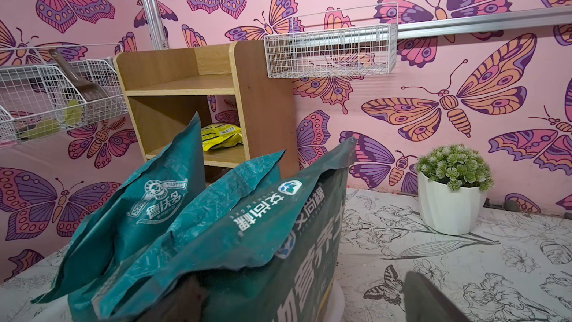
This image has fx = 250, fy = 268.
gripper lateral delta to the bag at (136,215) = Left by 172 mm.
the bag at (136,215) forward distance from tips along the tool axis = 134 mm.
